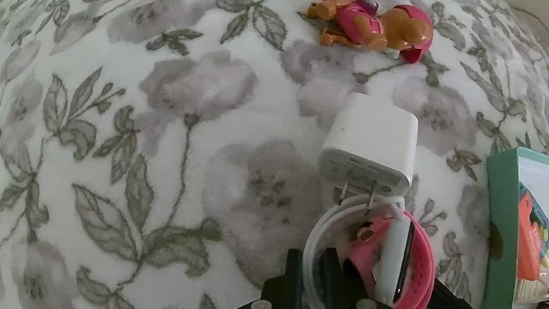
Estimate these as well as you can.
Q: Estimate the distance between the camera and the white charger plug @ (367, 153). Use meters. No need to be exact.
A: around 0.10 m
Q: What width must the gripper clear to close on the white charger plug @ (367, 153)? Use meters. No need to be exact.
A: around 0.04 m
Q: Tell me the distance between the floral cloth @ (157, 94) and the white charger plug @ (367, 153). Use meters. No need to be exact.
A: around 0.12 m
